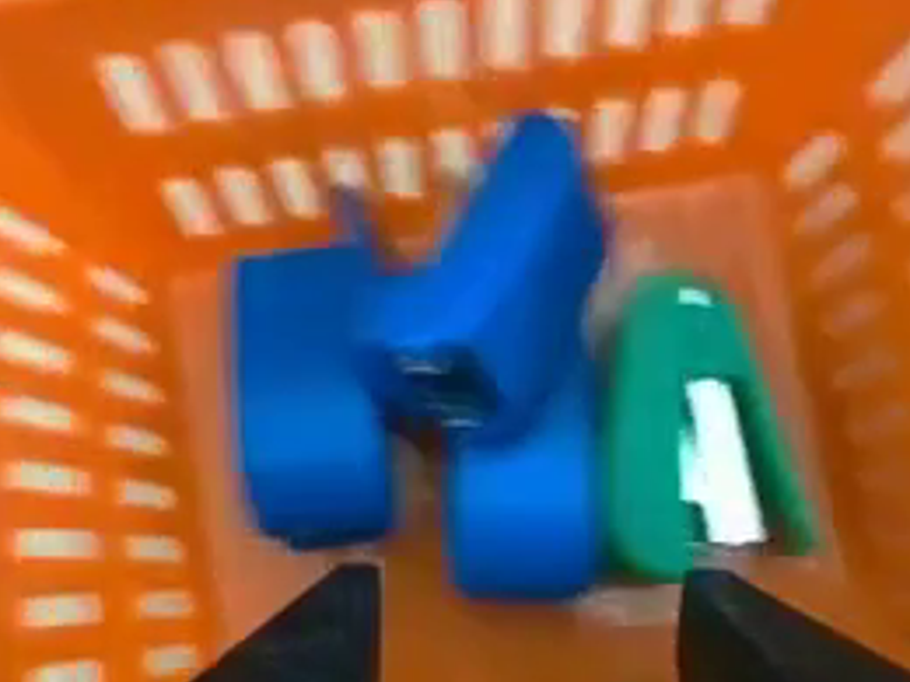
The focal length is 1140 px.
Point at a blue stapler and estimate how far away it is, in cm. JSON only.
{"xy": [467, 323], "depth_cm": 12.2}
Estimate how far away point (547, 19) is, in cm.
12.5
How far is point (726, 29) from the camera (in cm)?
13.1
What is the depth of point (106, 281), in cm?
13.9
